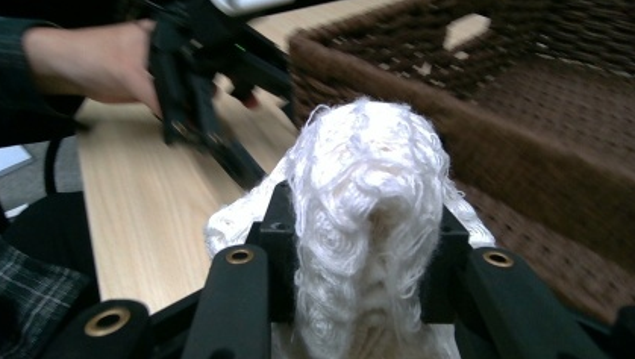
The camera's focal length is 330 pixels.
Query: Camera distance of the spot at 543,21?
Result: 38.2 centimeters
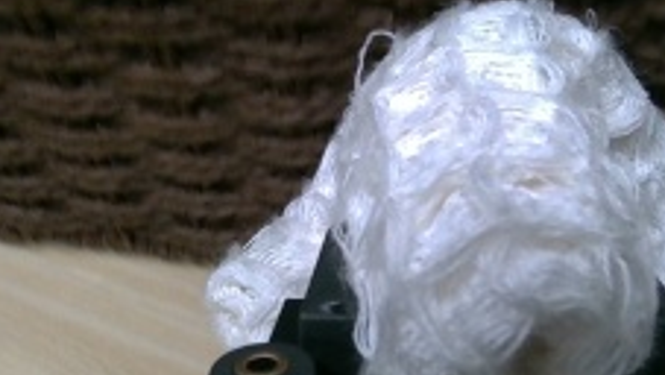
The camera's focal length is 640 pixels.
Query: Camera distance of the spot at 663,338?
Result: 7.0 centimeters
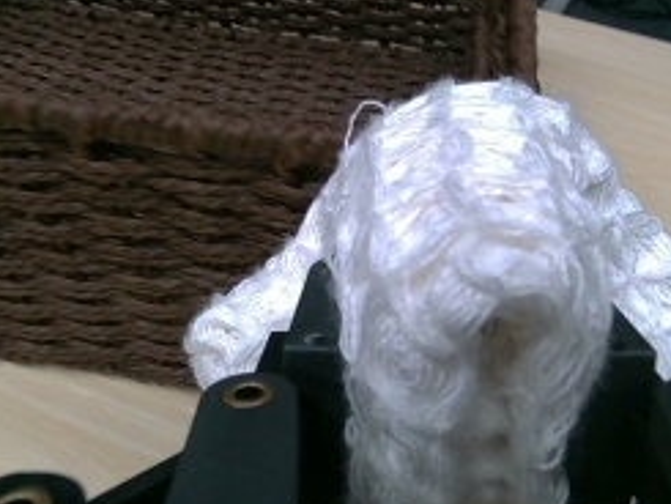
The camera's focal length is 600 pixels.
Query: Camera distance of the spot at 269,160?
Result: 14.3 centimeters
